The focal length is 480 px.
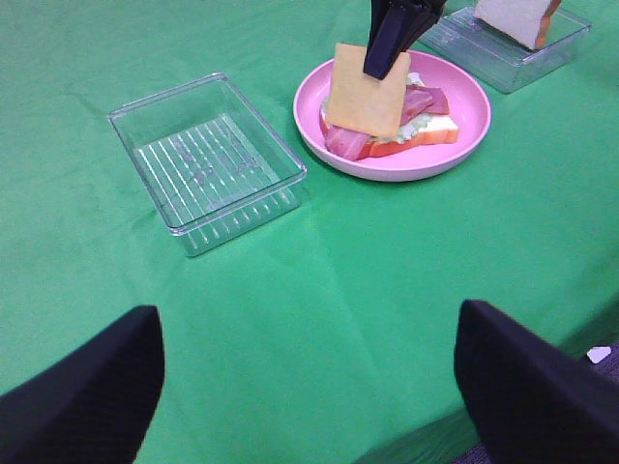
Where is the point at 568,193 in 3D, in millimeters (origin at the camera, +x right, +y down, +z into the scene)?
(255, -17, 471)

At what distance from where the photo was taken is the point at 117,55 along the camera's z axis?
2.162ft

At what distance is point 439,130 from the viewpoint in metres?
0.502

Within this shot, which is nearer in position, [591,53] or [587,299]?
[587,299]

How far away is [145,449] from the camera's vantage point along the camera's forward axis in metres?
0.333

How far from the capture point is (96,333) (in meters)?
0.391

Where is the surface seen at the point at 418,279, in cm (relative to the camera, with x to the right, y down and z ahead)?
(9.6, 6.0, 41.3)

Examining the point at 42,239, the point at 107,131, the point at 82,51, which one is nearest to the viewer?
the point at 42,239

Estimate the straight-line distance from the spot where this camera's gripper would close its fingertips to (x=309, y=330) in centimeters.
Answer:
27.3

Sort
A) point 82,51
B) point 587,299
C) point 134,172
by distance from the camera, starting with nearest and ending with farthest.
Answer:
1. point 587,299
2. point 134,172
3. point 82,51

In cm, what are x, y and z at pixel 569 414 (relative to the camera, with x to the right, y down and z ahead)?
(4.0, 3.1, 7.4)

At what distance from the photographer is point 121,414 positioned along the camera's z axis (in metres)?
0.096

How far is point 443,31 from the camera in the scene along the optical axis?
0.608 metres

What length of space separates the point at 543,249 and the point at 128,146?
402mm

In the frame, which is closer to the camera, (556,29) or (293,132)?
(293,132)

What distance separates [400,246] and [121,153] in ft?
1.052

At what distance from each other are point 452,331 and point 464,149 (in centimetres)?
18.7

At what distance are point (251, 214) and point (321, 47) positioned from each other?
32.0 cm

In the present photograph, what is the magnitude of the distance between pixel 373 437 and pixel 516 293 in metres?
0.170

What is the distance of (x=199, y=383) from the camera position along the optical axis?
36.1cm

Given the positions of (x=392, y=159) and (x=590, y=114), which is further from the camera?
(x=590, y=114)

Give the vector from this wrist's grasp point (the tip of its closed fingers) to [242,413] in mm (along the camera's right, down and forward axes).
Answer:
(-47, 114, 225)

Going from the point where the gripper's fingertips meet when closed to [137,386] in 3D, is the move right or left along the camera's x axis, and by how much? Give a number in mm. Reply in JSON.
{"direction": "left", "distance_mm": 36}

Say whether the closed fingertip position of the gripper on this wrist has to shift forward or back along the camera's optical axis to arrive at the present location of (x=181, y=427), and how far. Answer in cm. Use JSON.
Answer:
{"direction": "forward", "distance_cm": 22.0}

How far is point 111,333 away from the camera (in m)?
0.100

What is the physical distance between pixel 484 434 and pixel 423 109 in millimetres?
443

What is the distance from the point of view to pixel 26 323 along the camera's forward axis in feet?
1.307
